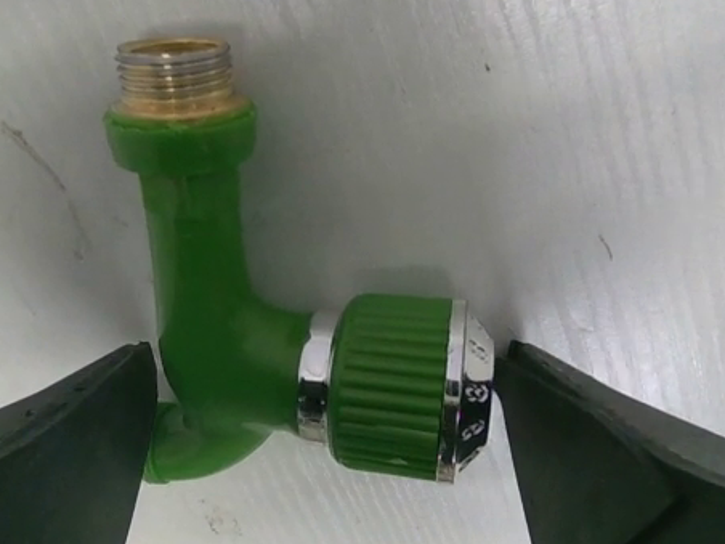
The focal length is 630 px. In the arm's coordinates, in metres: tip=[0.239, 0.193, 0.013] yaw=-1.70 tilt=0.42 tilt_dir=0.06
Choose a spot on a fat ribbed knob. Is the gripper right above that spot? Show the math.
Fat ribbed knob: at (395, 390)
Where the gripper would land: (326, 356)
Gap right in the picture ≈ 0.016 m
Gap up in the picture ≈ 0.011 m (measured parallel to the ground, though from here the point appears below the landing spot)
Picture right, in the arm's axes = (cos(yaw), sin(yaw)) = (cos(-1.70), sin(-1.70)) = (-0.129, -0.992)
Picture up, in the arm's axes = (-sin(yaw), cos(yaw)) = (0.992, -0.129)
Move = gap right × picture right + gap up × picture up = 0.016 × (-0.129, -0.992) + 0.011 × (0.992, -0.129) = (0.009, -0.017) m
New position = tip + move = (0.239, 0.193) + (0.009, -0.017) = (0.248, 0.176) m
Distance to move = √(0.009² + (-0.017)²) = 0.019 m
Lined up (within 0.02 m)? 0.019 < 0.02, so yes
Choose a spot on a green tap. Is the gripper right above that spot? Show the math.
Green tap: at (218, 323)
Where the gripper would land: (326, 356)
Gap right in the picture ≈ -0.020 m
Gap up in the picture ≈ 0.019 m
Picture right, in the arm's axes = (cos(yaw), sin(yaw)) = (cos(-1.70), sin(-1.70)) = (-0.129, -0.992)
Picture up, in the arm's axes = (-sin(yaw), cos(yaw)) = (0.992, -0.129)
Move = gap right × picture right + gap up × picture up = -0.020 × (-0.129, -0.992) + 0.019 × (0.992, -0.129) = (0.021, 0.017) m
New position = tip + move = (0.239, 0.193) + (0.021, 0.017) = (0.260, 0.210) m
Distance to move = √(0.021² + 0.017²) = 0.027 m
Lined up (within 0.02 m)? 0.027 ≥ 0.02, so no
